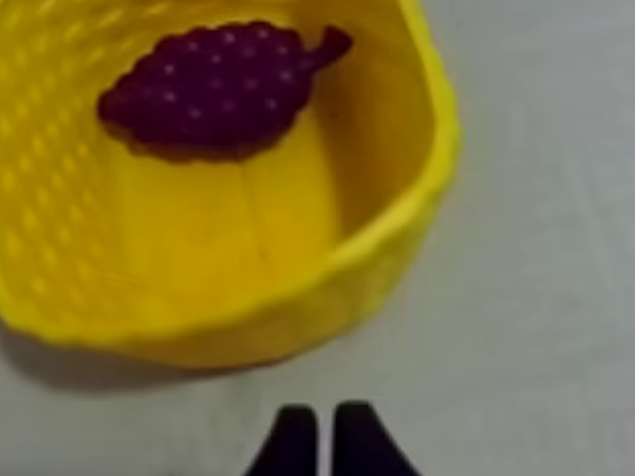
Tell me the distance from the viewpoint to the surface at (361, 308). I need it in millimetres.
332
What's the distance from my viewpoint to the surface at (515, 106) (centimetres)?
40.8
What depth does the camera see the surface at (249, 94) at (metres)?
0.379
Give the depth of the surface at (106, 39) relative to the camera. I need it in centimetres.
42.9
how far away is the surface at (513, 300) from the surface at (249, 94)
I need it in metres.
0.161
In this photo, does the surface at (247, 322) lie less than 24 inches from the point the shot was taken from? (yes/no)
Yes.
